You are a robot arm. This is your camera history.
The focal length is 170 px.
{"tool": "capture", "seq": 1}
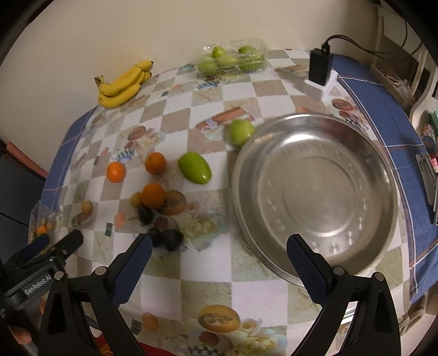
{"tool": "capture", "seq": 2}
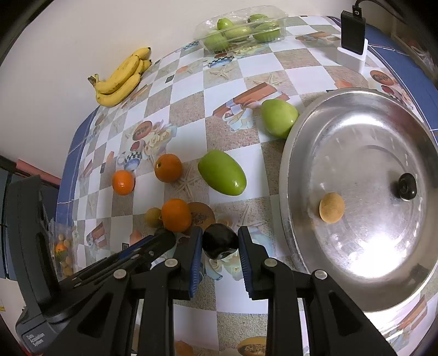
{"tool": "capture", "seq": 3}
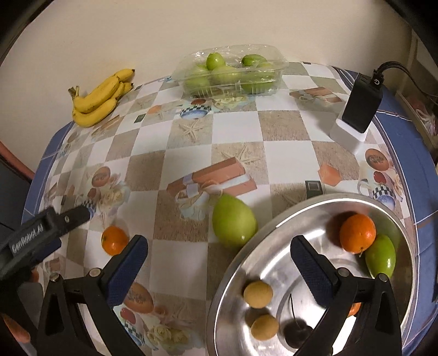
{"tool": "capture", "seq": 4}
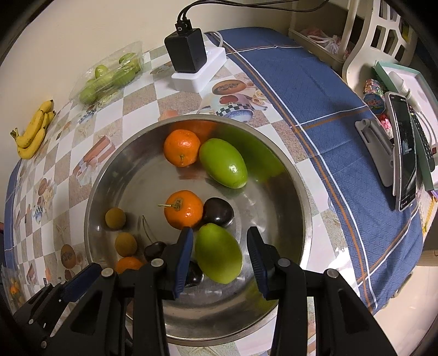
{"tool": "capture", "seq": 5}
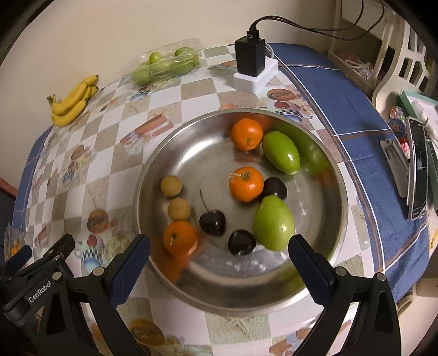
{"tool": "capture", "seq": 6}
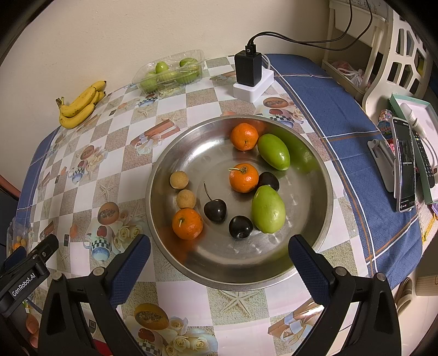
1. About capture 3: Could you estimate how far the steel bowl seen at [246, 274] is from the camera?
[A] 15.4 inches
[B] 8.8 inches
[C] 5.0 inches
C
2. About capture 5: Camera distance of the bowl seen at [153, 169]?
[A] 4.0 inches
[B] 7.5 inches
B
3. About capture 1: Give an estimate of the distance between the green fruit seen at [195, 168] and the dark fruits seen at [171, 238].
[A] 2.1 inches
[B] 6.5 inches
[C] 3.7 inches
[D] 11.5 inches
C
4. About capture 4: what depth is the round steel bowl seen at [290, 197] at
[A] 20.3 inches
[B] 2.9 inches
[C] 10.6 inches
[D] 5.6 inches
D
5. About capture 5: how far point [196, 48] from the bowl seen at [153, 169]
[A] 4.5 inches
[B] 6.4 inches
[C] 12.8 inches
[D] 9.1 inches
C
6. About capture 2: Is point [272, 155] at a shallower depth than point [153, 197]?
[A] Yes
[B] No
A
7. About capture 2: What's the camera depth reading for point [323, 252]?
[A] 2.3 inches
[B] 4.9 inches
B
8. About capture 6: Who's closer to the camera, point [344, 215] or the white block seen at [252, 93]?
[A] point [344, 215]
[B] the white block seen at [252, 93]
A
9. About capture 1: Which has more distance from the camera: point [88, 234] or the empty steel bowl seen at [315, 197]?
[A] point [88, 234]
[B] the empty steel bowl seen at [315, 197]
A
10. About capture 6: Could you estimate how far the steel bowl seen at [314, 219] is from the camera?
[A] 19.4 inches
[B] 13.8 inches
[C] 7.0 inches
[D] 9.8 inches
C
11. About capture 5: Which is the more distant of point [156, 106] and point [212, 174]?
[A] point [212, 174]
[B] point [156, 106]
B
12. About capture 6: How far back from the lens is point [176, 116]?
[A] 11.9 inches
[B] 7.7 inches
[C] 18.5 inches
A
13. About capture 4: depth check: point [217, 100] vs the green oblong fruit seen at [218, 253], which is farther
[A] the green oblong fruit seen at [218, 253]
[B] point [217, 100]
B
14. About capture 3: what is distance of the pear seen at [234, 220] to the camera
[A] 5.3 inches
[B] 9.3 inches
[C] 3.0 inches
A
